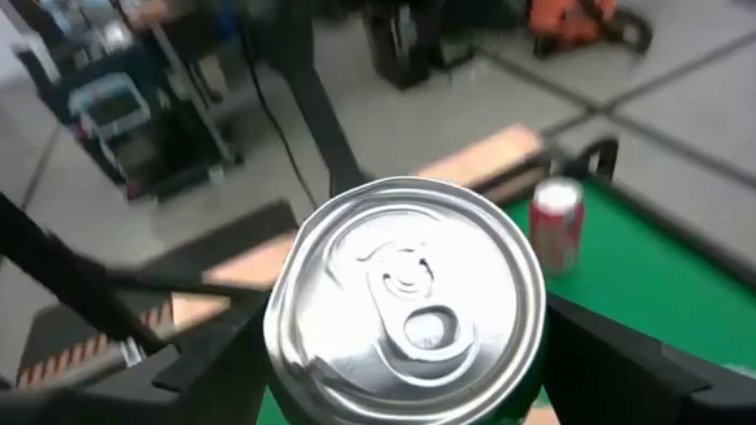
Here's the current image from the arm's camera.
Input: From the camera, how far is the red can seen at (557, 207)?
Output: 50.6 cm
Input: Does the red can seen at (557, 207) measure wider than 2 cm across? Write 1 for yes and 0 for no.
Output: 1
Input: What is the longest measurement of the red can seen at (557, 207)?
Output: 13.0 cm
